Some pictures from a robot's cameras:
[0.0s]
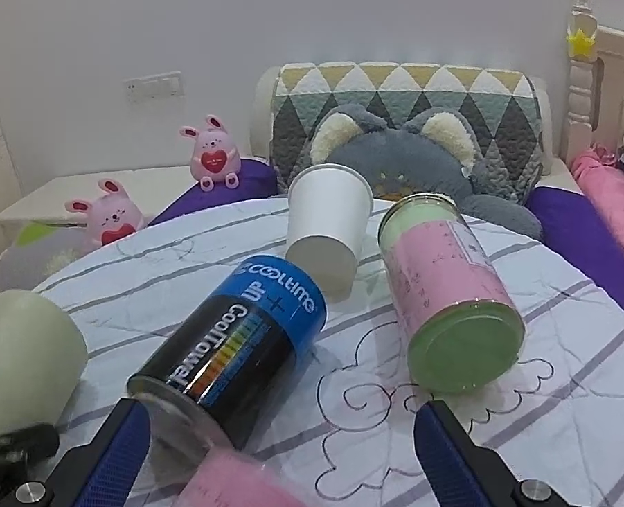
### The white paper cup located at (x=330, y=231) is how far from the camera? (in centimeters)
30

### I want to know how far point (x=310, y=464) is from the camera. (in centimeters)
19

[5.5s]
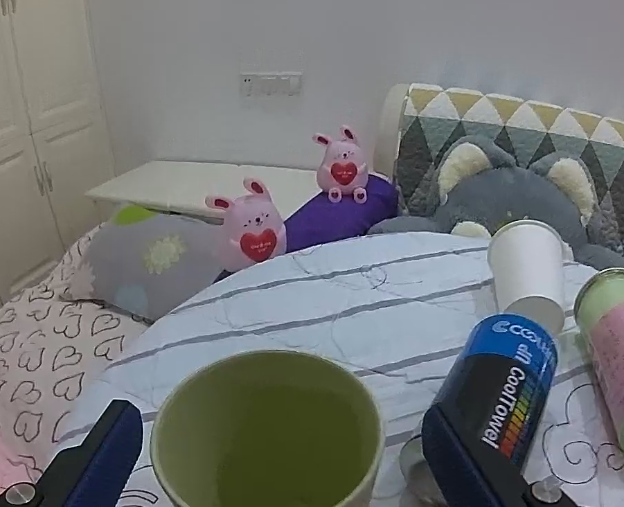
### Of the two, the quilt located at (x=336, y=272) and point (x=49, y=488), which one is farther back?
quilt located at (x=336, y=272)

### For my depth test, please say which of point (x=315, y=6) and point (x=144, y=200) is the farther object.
point (x=144, y=200)

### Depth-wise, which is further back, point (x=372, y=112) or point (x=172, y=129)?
point (x=172, y=129)

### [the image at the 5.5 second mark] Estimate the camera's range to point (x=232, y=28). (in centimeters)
130

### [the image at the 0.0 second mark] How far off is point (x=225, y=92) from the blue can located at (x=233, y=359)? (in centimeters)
122

